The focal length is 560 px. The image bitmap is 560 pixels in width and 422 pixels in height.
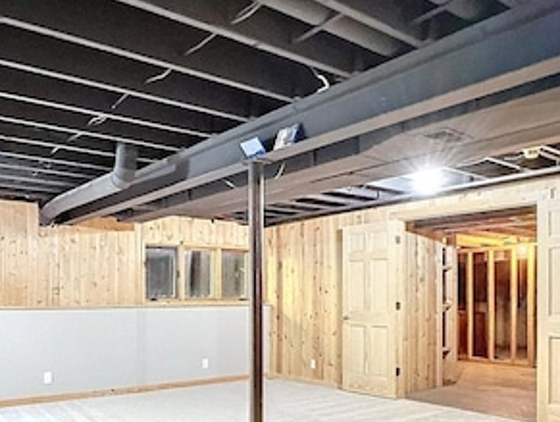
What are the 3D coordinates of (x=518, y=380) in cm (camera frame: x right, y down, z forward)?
(325, 237, 782)

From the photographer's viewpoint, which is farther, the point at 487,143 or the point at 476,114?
the point at 487,143

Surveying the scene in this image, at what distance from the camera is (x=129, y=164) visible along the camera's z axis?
438cm

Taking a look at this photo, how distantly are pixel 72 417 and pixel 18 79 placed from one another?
11.2 feet

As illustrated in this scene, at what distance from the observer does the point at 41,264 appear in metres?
6.55

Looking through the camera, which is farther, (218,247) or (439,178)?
(218,247)

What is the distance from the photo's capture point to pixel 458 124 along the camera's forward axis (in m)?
3.23

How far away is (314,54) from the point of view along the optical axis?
283 centimetres

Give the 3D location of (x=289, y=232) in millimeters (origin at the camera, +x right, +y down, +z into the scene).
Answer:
(106, 348, 8259)

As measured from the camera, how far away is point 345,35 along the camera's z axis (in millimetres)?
2646

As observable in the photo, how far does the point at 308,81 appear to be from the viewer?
10.8 feet

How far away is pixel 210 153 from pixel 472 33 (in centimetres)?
220

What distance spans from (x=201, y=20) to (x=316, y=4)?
490mm

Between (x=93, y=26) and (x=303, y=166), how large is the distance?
2.12m

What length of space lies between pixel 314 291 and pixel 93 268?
302 cm

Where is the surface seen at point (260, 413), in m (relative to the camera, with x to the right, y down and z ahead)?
(-0.13, 1.32, 3.50)

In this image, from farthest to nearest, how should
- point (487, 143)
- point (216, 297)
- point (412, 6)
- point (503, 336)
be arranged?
point (503, 336) > point (216, 297) > point (487, 143) > point (412, 6)

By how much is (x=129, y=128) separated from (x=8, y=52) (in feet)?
4.82

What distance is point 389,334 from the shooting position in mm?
6628

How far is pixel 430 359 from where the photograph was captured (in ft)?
24.0

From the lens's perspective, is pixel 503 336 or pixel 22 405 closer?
pixel 22 405

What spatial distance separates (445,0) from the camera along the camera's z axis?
2405mm

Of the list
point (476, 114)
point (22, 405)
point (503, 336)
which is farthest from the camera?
point (503, 336)
